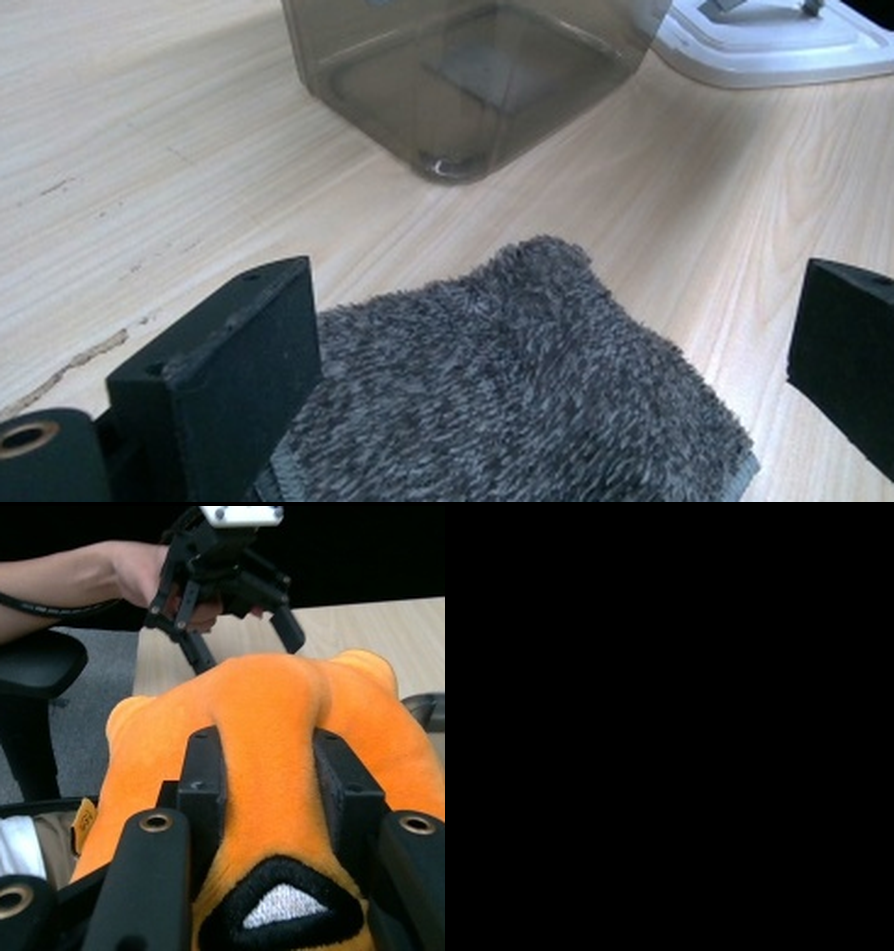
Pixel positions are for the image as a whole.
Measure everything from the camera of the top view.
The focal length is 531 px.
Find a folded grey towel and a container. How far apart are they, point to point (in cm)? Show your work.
Folded grey towel: pixel (503, 401), depth ≈ 15.5 cm
Container: pixel (478, 62), depth ≈ 20.7 cm
Difference across the image ≈ 11.7 cm
Depth difference = 20.7 - 15.5 = 5.2 cm
Straight-line distance = √(difference across the image² + depth difference²) = √(11.7² + 5.2²) = 12.8 cm
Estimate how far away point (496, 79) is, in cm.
21.7
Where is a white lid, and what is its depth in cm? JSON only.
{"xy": [780, 35], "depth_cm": 40.5}
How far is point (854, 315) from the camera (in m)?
0.07
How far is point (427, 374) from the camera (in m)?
0.16
